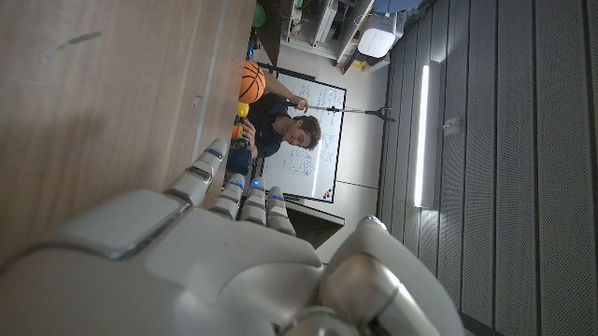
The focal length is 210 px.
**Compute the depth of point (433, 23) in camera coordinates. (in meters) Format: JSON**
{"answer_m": 2.05}

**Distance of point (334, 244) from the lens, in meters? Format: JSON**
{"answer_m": 2.37}

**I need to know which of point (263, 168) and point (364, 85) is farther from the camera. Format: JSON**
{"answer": "point (364, 85)"}

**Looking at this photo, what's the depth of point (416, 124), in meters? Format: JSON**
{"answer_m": 2.07}

